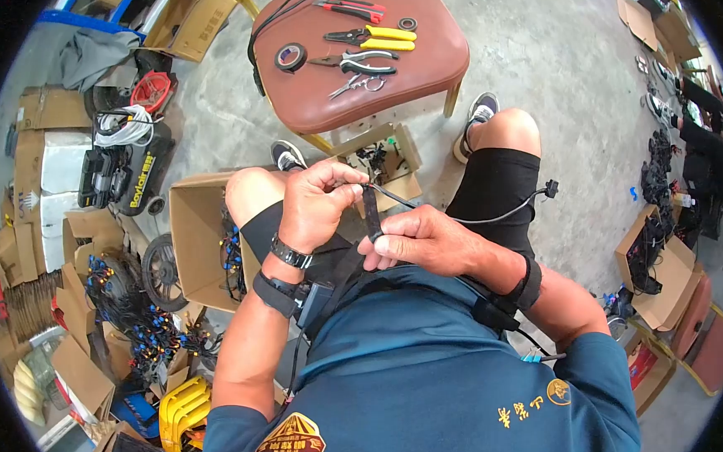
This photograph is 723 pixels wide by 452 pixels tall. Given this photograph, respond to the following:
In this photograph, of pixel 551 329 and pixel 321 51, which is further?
pixel 321 51

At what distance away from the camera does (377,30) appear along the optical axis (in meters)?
0.351

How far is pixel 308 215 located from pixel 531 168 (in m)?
0.349

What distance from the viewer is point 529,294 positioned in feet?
0.796

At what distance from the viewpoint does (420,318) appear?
27.5cm

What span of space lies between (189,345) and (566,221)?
1.799 metres

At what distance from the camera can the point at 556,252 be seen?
78.4 cm

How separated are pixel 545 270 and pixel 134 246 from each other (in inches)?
68.90

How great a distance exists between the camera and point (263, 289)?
0.284m

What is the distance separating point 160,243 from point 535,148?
145.3 cm

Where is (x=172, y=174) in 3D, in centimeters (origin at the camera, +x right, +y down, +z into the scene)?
(-96.9, -27.3, 103.3)

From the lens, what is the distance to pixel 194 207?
79.3 centimetres

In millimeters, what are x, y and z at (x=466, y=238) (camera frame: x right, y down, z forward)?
(112, 13, 257)

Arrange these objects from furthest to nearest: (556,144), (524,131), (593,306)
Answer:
(556,144), (524,131), (593,306)

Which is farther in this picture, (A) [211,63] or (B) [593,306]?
(A) [211,63]

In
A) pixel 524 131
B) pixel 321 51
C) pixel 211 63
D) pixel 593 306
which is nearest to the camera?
pixel 593 306

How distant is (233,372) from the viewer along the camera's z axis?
0.256 m

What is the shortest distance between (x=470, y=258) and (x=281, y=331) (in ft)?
0.810

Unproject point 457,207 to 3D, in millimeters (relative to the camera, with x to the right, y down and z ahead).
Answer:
(178, -35, 452)

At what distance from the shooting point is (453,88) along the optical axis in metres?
0.588

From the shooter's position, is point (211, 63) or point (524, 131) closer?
point (524, 131)

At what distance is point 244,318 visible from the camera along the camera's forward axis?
27.7 cm

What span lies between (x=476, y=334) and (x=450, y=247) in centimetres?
11.5
